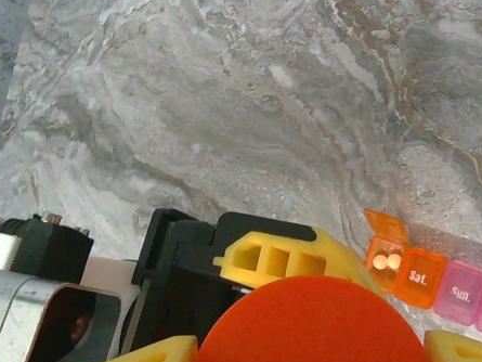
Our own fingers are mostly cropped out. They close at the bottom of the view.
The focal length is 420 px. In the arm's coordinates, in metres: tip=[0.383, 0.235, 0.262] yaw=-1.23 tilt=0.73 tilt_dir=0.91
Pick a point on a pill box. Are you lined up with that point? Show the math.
Pill box: pixel (450, 283)
Going straight down, the gripper lands at: (309, 356)
Offset right in the picture ≈ 0.002 m
Offset up in the picture ≈ 0.005 m
Picture right, in the arm's axes = (cos(yaw), sin(yaw)) = (cos(-1.23), sin(-1.23)) = (0.334, -0.942)
Picture up, in the arm's axes = (-sin(yaw), cos(yaw)) = (0.942, 0.334)
Move = offset right * picture right + offset up * picture up = 0.002 * (0.334, -0.942) + 0.005 * (0.942, 0.334) = (0.005, 0.000) m
Target = tip + move = (0.383, 0.235) + (0.005, 0.000) = (0.388, 0.235) m
Distance to move = sqrt(0.005^2 + 0.000^2) = 0.005 m
Lined up (within 0.02 m)? 0.005 < 0.02, so yes
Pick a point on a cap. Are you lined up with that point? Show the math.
Cap: pixel (314, 348)
Going straight down, the gripper lands at: (309, 356)
Offset right in the picture ≈ 0.007 m
Offset up in the picture ≈ 0.004 m
Picture right, in the arm's axes = (cos(yaw), sin(yaw)) = (cos(-1.23), sin(-1.23)) = (0.334, -0.942)
Picture up, in the arm's axes = (-sin(yaw), cos(yaw)) = (0.942, 0.334)
Move = offset right * picture right + offset up * picture up = 0.007 * (0.334, -0.942) + 0.004 * (0.942, 0.334) = (0.006, -0.005) m
Target = tip + move = (0.383, 0.235) + (0.006, -0.005) = (0.389, 0.230) m
Distance to move = sqrt(0.006^2 + (-0.005)^2) = 0.008 m
Lined up (within 0.02 m)? 0.008 < 0.02, so yes
